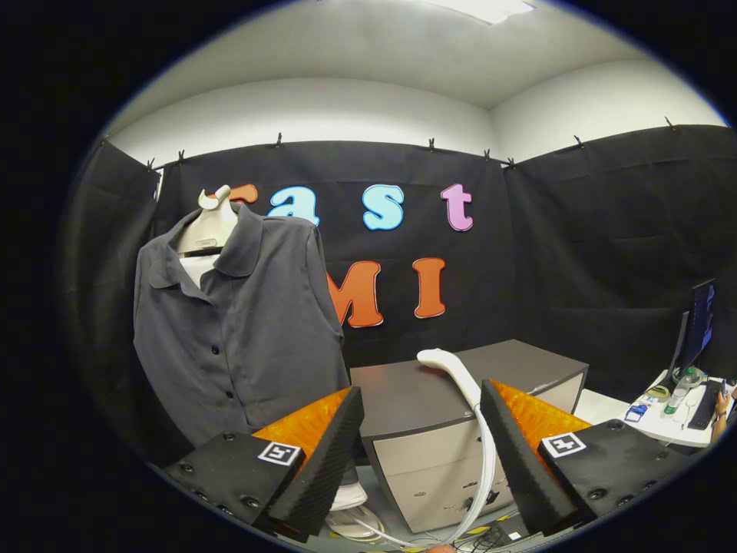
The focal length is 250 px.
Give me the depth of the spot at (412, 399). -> about 46.5 centimetres
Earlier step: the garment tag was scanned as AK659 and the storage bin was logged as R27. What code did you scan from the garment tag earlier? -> The garment tag was scanned as AK659.
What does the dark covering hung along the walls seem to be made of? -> Black fabric
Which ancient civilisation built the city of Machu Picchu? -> Machu Picchu was built by the Inca civilisation.
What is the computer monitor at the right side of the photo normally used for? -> Displaying a computer's output
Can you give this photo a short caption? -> Sleeveless garment on display before colourful letters
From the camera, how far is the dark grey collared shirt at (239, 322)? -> about 41.9 centimetres
